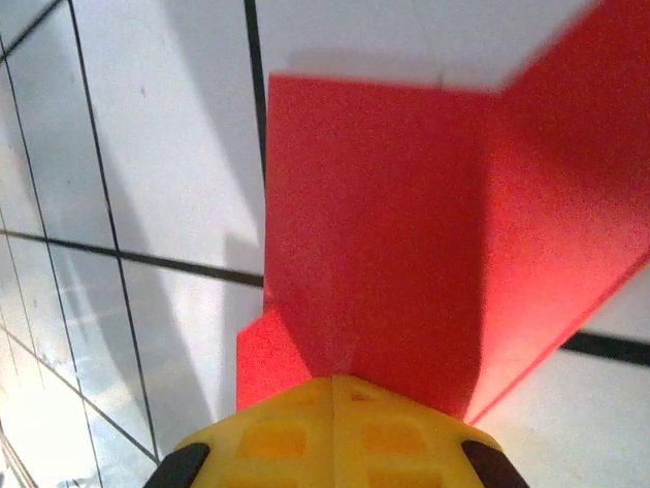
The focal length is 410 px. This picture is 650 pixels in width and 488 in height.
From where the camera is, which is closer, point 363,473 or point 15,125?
point 363,473

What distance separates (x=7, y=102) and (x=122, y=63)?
0.15 m

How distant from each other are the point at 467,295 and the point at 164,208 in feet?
0.35

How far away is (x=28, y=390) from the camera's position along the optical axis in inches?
14.68

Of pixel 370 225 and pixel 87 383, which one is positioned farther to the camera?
pixel 87 383

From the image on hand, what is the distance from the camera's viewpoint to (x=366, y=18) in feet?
0.24

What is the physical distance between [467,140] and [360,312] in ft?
0.12

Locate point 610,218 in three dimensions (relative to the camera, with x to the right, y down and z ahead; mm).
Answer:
(37, -3, 52)

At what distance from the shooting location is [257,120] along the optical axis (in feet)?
0.32

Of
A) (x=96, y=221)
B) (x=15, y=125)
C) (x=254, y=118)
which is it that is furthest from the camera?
(x=15, y=125)

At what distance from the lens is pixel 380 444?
0.230ft

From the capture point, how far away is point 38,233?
242 millimetres

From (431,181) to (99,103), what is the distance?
14.0cm

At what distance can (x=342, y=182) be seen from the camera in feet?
0.25

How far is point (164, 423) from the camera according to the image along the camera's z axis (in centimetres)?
17.3

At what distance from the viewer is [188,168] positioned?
0.12m

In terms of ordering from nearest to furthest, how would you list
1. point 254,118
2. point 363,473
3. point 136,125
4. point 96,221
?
point 363,473
point 254,118
point 136,125
point 96,221

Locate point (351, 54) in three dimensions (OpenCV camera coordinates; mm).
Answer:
(5, -36, 76)

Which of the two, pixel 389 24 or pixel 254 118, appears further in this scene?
pixel 254 118

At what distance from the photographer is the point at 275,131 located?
3.42 inches

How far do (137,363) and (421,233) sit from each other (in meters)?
0.16

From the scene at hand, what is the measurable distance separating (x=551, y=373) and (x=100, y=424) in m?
0.26

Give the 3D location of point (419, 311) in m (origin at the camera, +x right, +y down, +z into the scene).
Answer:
(0.016, 0.012, 0.071)
